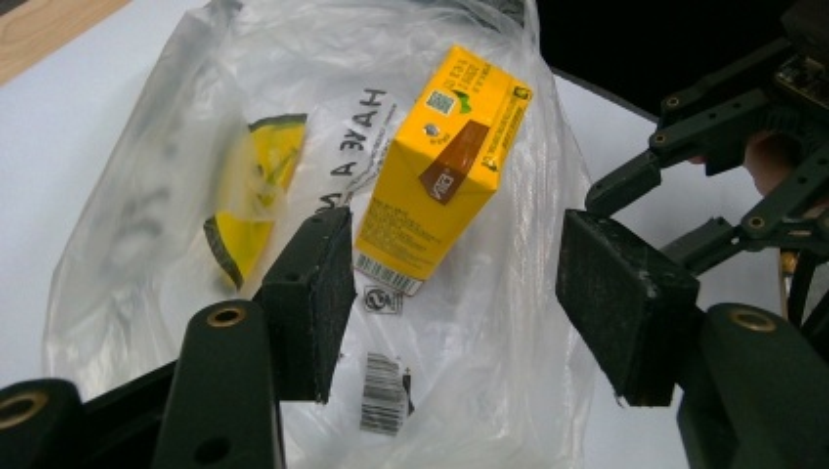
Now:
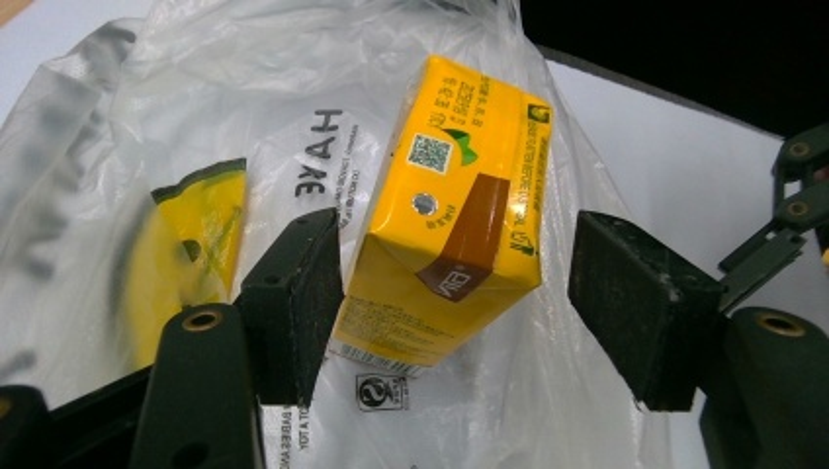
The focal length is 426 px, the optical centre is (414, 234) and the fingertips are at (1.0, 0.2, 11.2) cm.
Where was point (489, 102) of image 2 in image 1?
[487, 79]
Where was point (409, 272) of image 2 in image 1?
[414, 175]
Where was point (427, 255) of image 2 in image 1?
[427, 159]
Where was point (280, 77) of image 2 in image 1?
[342, 55]
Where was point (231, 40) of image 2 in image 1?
[311, 19]
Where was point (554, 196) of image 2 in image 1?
[539, 177]
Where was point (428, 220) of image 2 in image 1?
[432, 138]
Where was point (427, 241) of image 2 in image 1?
[428, 150]
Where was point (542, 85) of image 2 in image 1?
[548, 96]
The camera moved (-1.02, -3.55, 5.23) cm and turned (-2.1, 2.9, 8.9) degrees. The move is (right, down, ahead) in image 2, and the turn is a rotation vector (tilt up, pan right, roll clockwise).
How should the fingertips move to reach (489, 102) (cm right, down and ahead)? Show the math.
In image 1: (487, 79)
Lens distortion: small
Without the rotation = (487, 79) rotated by (2.1, -2.9, -8.9) degrees = (440, 54)
Disparity in x = 440 − 489 = -49 px
Pixels from centre = 440 − 414 = 26 px
Depth = (focal length × move right − pixels from centre × move ahead) ÷ disparity = (426 × (-1.02) − 26 × 5.23) ÷ (-49) = (-434.52 − 135.98) ÷ (-49) = -570.5 ÷ (-49) = 11.6 cm
Right of the camera = (x − centre x) × depth ÷ focal length = (489 − 414) × 11.6 ÷ 426 = 2.0 cm
Down from the camera = (y − centre y) × depth ÷ focal length = (102 − 234) × 11.6 ÷ 426 = -3.6 cm
From the fingertips = (right, down, depth) − fingertips = (2.0, -3.6, 11.6) − (1.0, 0.2, 11.2) = (1.0, -3.8, 0.4) cm
Is that point where the fingertips would close? no
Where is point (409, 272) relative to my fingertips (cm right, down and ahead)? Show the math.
In image 1: (414, 175)
Lens distortion: small
Without the rotation = (414, 175) rotated by (2.1, -2.9, -8.9) degrees = (382, 161)
Disparity in y = 161 − 272 = -111 px
Pixels from centre = 161 − 234 = -73 px
Depth = (focal length × move down − pixels from centre × move ahead) ÷ disparity = (426 × (-3.55) − (-73) × 5.23) ÷ (-111) = (-1512.3 − (-381.79)) ÷ (-111) = -1130.51 ÷ (-111) = 10.2 cm
Right of the camera = (x − centre x) × depth ÷ focal length = (409 − 414) × 10.2 ÷ 426 = -0.1 cm
Down from the camera = (y − centre y) × depth ÷ focal length = (272 − 234) × 10.2 ÷ 426 = 0.9 cm
From the fingertips = (right, down, depth) − fingertips = (-0.1, 0.9, 10.2) − (1.0, 0.2, 11.2) = (-1.1, 0.7, -1.0) cm
Is that point where the fingertips would close? yes
